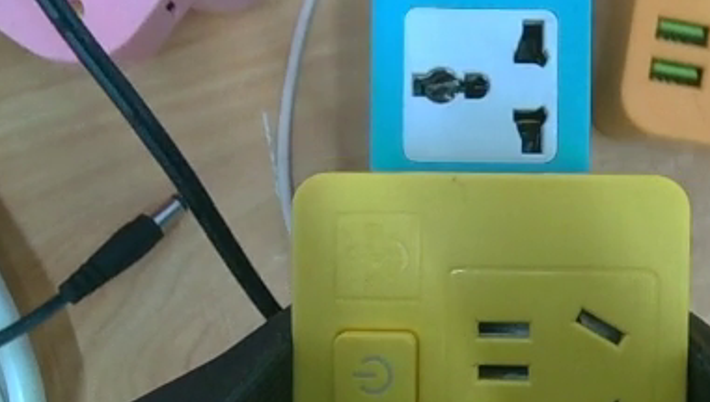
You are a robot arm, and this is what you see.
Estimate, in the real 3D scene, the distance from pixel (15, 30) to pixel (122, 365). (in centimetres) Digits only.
8.9
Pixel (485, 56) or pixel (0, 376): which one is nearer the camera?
pixel (485, 56)
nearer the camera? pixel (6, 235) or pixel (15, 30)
pixel (15, 30)
